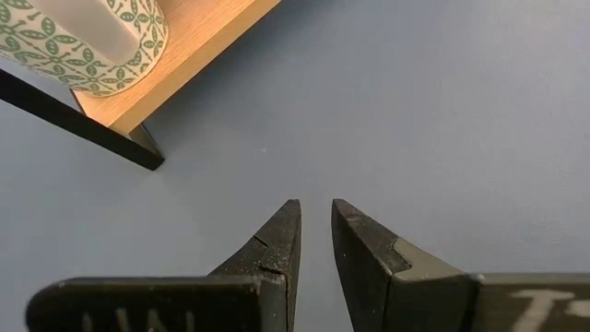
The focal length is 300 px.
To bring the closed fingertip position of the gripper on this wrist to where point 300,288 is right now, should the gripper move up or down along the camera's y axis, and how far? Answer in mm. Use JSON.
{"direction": "down", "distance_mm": 39}

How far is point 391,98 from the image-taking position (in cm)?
16.6

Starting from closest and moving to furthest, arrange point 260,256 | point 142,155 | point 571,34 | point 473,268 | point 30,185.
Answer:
1. point 260,256
2. point 473,268
3. point 571,34
4. point 142,155
5. point 30,185

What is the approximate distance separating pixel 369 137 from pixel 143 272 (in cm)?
14.7

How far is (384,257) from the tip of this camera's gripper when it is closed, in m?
0.044

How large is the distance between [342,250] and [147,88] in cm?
14.7

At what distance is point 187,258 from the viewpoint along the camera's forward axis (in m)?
0.164

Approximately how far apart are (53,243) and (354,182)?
20.4 centimetres

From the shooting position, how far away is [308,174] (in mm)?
163

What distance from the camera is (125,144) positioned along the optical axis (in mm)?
181

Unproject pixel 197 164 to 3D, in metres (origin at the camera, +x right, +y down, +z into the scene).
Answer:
(-0.061, -0.001, 0.188)

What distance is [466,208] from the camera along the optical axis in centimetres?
13.3

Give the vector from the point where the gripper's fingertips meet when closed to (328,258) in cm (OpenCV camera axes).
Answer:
(0.6, 2.5, 3.3)

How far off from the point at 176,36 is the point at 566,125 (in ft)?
0.675

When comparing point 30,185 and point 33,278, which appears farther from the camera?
point 30,185

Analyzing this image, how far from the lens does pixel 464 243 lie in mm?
127

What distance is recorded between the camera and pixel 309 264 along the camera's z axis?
0.144 m

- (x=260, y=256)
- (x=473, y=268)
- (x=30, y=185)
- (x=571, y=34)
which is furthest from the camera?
(x=30, y=185)

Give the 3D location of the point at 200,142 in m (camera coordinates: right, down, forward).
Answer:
(-0.061, -0.016, 0.195)

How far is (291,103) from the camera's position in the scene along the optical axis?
0.185m

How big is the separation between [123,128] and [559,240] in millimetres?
221

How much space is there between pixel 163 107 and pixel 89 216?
8.9 cm

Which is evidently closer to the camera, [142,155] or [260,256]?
[260,256]

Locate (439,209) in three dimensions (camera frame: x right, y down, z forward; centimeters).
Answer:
(6.6, 2.0, 13.6)

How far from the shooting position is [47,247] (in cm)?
20.0

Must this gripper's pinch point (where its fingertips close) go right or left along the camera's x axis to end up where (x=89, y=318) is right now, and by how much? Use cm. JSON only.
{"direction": "left", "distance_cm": 3.4}
